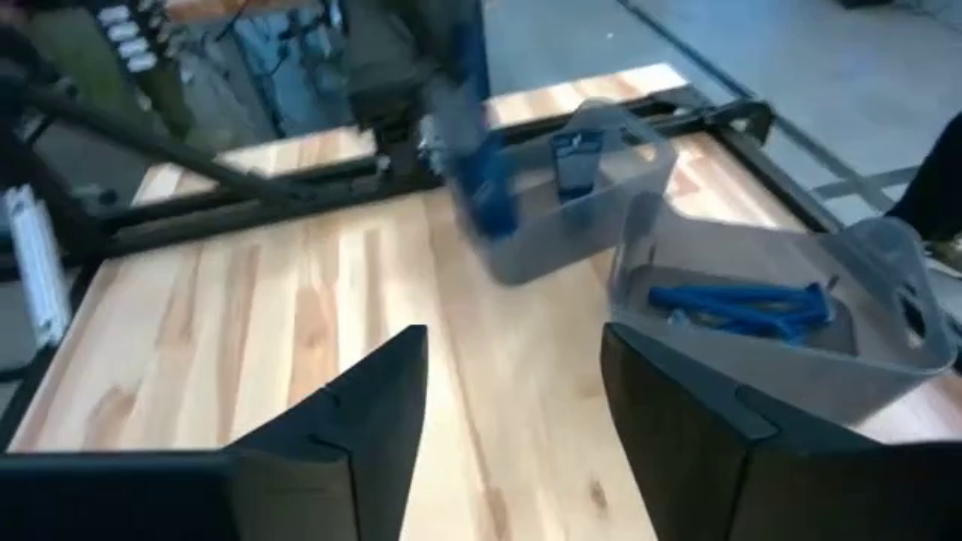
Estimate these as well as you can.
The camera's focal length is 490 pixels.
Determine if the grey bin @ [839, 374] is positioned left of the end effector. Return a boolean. false
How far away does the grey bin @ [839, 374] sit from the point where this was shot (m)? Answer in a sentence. The depth is 0.292 metres.
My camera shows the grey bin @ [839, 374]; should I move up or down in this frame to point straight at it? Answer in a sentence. That's a move down.
